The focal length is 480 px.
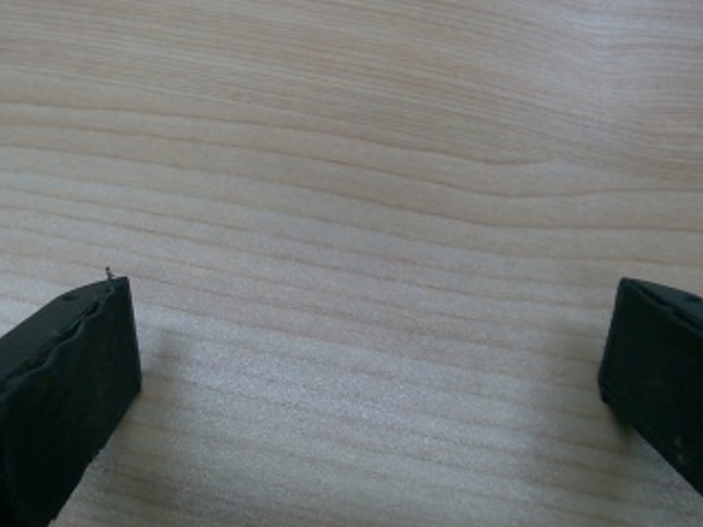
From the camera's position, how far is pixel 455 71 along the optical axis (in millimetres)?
138

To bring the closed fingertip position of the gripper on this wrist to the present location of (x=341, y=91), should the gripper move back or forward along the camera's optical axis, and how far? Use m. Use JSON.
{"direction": "forward", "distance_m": 0.020}

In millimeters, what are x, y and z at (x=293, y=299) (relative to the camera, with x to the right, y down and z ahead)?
(-13, 8, 105)

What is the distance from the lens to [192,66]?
0.441ft

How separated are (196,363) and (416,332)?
0.047 metres

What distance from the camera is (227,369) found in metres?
0.099

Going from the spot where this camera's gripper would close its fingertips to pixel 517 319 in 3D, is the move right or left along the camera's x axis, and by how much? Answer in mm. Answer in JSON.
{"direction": "right", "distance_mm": 34}

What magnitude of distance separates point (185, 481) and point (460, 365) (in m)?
0.060

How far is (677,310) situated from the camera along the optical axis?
0.074 meters

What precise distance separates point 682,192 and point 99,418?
139 millimetres

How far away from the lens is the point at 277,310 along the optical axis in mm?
104

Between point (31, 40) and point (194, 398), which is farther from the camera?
point (31, 40)

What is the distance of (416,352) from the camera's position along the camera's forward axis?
103 mm

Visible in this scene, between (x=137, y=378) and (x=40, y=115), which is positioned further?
(x=40, y=115)

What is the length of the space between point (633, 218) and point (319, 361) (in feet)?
0.275

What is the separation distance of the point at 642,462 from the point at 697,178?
0.074 metres

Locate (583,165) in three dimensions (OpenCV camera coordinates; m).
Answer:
(0.059, -0.025, 0.125)

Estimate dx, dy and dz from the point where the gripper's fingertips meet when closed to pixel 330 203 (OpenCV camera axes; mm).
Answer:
(-8, -21, 3)

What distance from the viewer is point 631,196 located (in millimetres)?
122

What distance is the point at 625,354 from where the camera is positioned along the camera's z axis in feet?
0.272

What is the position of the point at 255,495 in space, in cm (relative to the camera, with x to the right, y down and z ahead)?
(-1.8, 4.4, 8.9)

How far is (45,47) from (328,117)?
3.49 inches

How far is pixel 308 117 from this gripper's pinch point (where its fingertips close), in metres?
0.050

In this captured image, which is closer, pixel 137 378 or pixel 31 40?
pixel 137 378

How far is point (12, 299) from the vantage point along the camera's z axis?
0.332 feet

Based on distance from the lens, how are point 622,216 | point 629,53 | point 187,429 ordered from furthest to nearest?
1. point 629,53
2. point 622,216
3. point 187,429

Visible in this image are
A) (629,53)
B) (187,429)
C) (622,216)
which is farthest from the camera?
(629,53)
